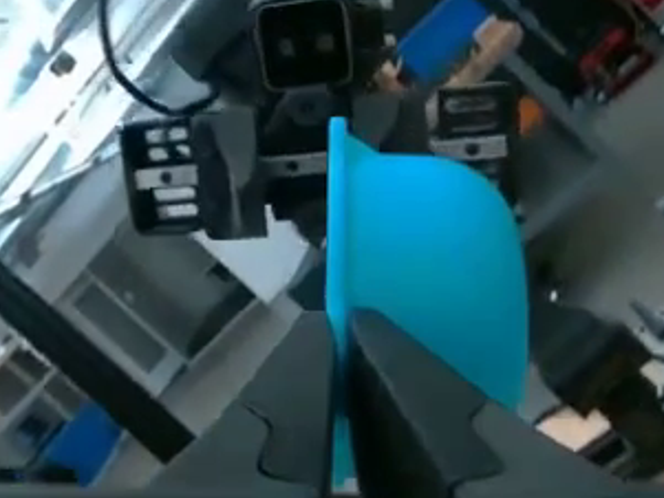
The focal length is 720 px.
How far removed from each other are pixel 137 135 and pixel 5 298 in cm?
43.9

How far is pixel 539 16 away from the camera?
4.320m

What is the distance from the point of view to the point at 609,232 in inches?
124.75

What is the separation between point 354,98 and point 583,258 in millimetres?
3041

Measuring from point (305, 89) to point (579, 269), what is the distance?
3.005 m

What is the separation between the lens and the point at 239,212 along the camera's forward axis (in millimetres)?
295

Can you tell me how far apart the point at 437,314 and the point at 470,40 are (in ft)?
10.047

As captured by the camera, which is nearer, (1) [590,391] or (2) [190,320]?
(1) [590,391]

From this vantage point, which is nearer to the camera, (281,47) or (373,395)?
(373,395)

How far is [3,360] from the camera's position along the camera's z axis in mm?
3914

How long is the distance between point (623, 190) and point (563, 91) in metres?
1.260

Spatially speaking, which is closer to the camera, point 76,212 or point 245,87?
point 245,87

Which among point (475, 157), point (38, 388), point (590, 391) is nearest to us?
point (475, 157)

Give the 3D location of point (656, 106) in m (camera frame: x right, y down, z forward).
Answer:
(1.647, -0.736, 3.805)

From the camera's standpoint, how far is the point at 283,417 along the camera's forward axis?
0.233 ft

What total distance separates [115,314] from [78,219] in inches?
30.00

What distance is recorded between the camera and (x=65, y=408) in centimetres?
399.6

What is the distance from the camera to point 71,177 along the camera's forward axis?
16.816 feet

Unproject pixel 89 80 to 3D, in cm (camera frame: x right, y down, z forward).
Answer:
(-172.2, -119.4, 484.3)

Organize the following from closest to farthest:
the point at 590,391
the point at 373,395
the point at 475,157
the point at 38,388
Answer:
the point at 373,395
the point at 475,157
the point at 590,391
the point at 38,388

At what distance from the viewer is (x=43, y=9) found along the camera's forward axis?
418.4cm

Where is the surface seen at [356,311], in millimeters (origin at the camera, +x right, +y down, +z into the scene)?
(3, 9, 103)

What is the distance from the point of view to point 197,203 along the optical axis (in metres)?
0.342
